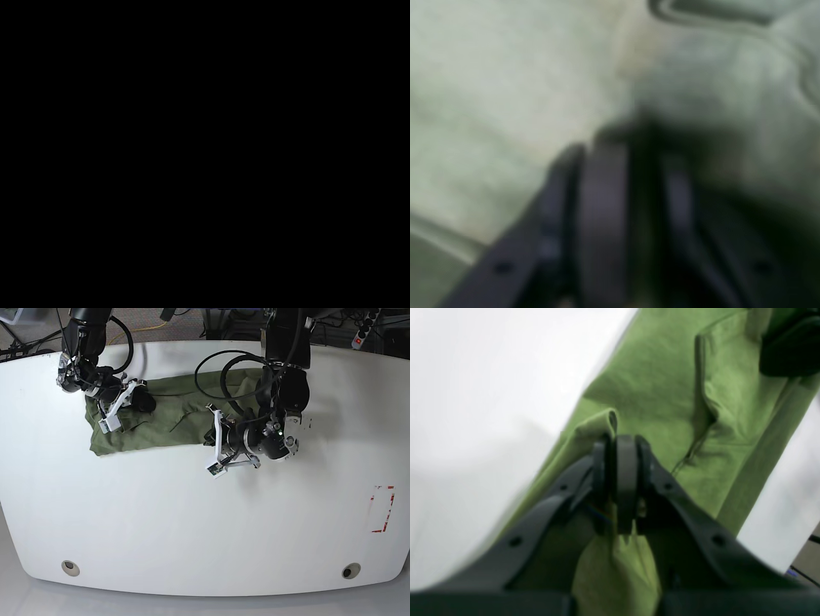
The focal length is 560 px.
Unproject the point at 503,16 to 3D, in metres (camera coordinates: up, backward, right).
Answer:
(0.033, -0.143, -0.027)

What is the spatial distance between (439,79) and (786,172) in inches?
3.68

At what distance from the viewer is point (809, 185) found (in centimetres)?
9.4

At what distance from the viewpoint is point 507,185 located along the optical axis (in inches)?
5.37

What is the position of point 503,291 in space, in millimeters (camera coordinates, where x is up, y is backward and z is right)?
(-19, -75, -15)

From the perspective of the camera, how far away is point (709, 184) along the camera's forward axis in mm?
108

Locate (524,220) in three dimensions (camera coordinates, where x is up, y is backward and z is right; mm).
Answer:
(-11, -93, -15)

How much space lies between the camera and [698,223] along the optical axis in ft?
0.302

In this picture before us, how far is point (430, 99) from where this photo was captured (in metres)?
0.149

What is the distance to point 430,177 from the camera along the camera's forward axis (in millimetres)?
148

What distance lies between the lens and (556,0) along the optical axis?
133 millimetres

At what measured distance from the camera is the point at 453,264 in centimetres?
14.9

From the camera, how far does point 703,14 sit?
0.375ft

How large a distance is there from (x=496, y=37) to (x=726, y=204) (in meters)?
0.077
